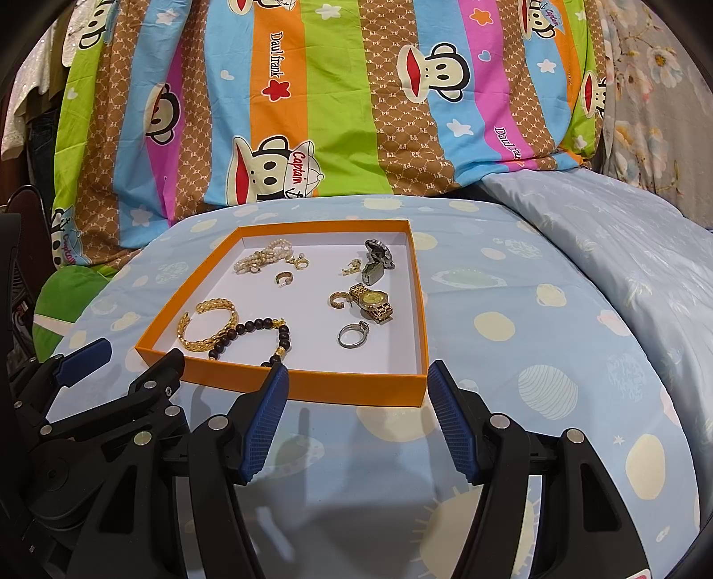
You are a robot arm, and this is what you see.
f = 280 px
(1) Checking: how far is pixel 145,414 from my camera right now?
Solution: About 8.2 cm.
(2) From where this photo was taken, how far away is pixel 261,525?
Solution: About 9.8 cm.
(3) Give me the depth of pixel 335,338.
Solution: About 20.1 cm.
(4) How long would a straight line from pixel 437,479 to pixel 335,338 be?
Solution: About 12.1 cm.
